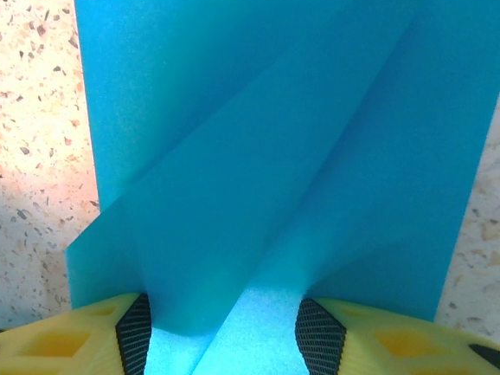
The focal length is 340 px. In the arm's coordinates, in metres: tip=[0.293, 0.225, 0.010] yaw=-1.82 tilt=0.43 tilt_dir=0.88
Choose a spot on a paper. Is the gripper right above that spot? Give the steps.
Paper: pixel (287, 142)
Going straight down, the gripper lands at: (231, 306)
Offset right in the picture ≈ 0.015 m
Offset up in the picture ≈ 0.047 m
Picture right, in the arm's axes = (cos(yaw), sin(yaw)) = (cos(-1.82), sin(-1.82)) = (-0.247, -0.969)
Picture up, in the arm's axes = (-sin(yaw), cos(yaw)) = (0.969, -0.247)
Move = offset right · picture right + offset up · picture up = 0.015 · (-0.247, -0.969) + 0.047 · (0.969, -0.247) = (0.042, -0.026) m
Target = tip + move = (0.293, 0.225) + (0.042, -0.026) = (0.335, 0.199) m
Length of the move = √(0.042² + (-0.026)²) = 0.049 m
Lined up (within 0.02 m)? 0.049 ≥ 0.02, so no
